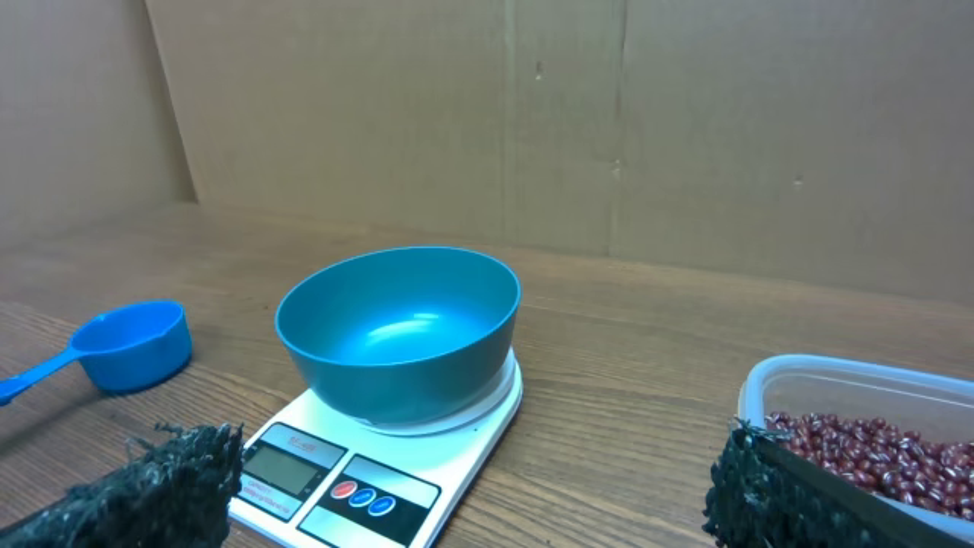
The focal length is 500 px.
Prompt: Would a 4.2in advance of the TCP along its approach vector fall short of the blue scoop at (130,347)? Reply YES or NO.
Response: YES.

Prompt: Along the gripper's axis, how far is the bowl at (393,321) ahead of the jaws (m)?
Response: Roughly 0.288m.

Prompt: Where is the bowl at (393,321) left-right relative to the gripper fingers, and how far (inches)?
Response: Left by 3.0in.

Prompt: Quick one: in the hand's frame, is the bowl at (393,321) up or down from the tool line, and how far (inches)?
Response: Down by 5.5in.

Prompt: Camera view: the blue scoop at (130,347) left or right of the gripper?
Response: Left.

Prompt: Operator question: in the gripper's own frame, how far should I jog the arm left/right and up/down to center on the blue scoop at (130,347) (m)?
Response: Left by 0.293m; down by 0.154m.

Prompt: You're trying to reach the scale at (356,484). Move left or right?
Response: Left.

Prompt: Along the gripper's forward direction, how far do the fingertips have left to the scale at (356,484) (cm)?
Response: Roughly 14.7cm.

